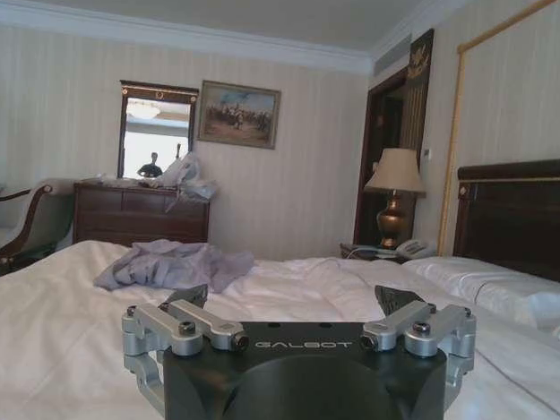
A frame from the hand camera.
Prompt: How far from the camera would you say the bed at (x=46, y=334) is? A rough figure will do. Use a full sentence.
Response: The depth of the bed at (x=46, y=334) is 0.7m.

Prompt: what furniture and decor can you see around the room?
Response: bed, chair, dresser, mirror, framed painting, lamp, bedside table

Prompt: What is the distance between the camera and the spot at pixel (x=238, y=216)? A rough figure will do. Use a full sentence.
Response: From where the picture was taken, the spot at pixel (x=238, y=216) is about 3.7m away.

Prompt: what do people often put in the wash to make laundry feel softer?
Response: fabric softener

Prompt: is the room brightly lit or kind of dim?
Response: it's kind of dim, with soft, muted light across the room.

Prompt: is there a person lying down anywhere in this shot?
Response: no, there's nobody lying down in view.

